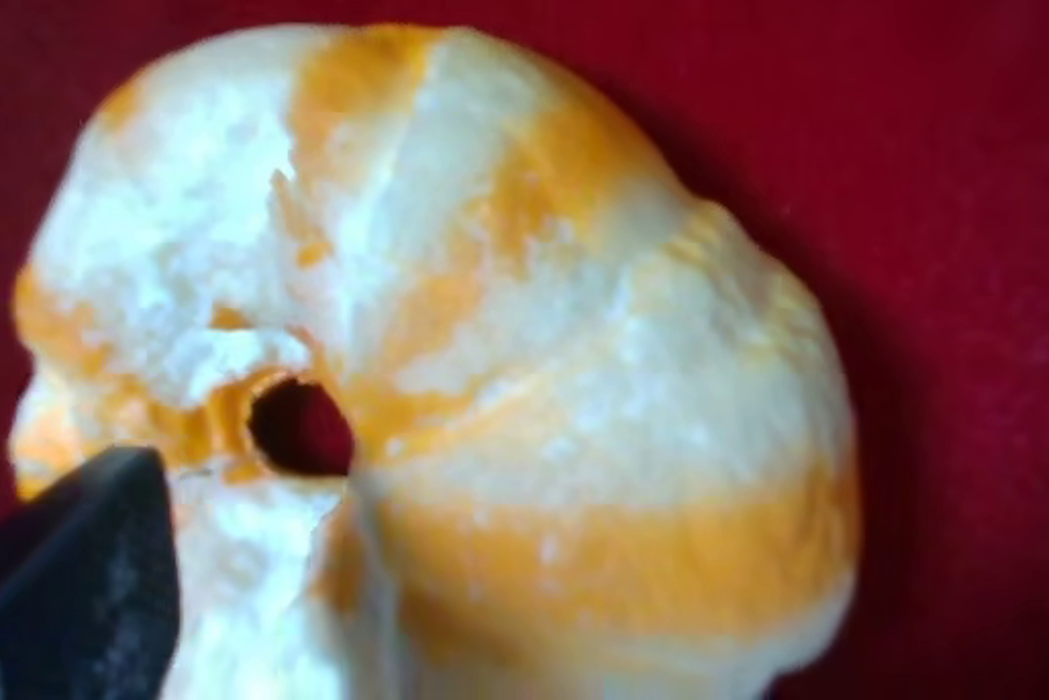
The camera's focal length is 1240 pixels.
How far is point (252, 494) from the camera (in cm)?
15.8
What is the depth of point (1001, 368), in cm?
17.8
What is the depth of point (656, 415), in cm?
12.8
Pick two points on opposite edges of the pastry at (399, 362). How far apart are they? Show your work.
Real size: about 9.9 cm
Endpoints: (33, 362), (839, 362)
Size in the image = 839 - 33 = 806 px
